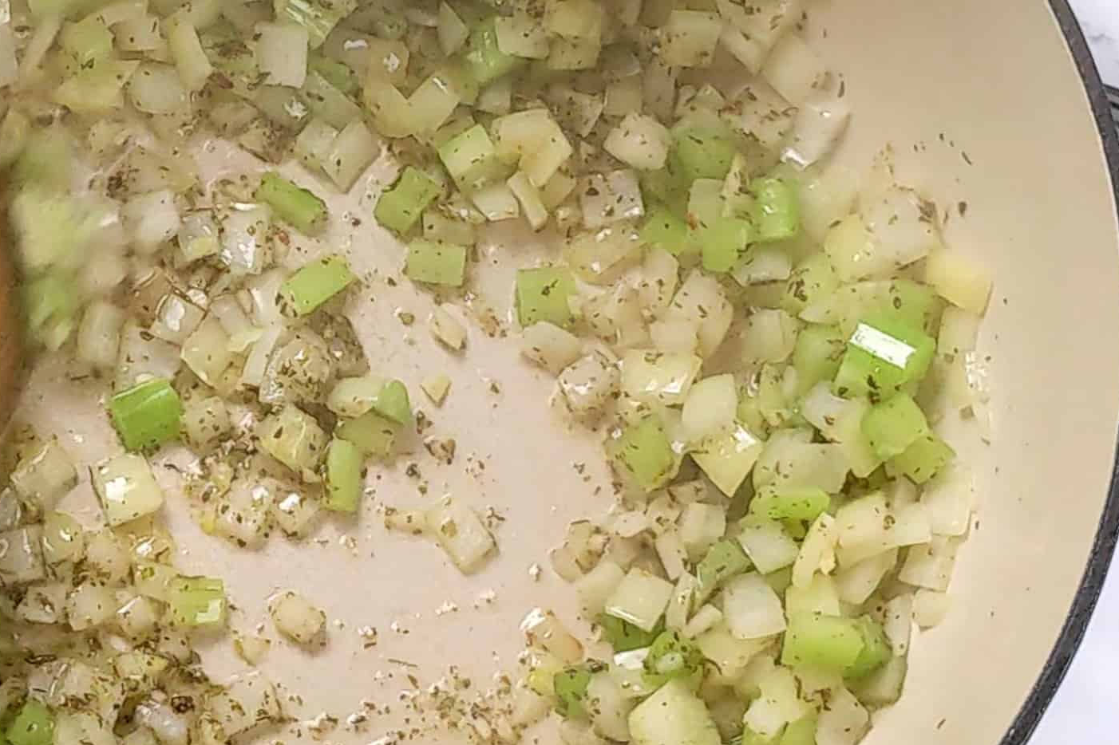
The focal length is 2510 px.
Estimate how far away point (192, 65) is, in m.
0.505
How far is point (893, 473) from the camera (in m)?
0.477
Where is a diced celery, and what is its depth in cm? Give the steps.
Location: (883, 360)
Edge pixels: (835, 381), (935, 339)
Span in the image = sqrt((935 - 835)**2 + (381 - 339)**2) = 108 px
Real span ~ 2.0 cm
Depth = focal length * real span / span in the image = 2510 * 2.0 / 108 = 46.5 cm
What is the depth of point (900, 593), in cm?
47.2
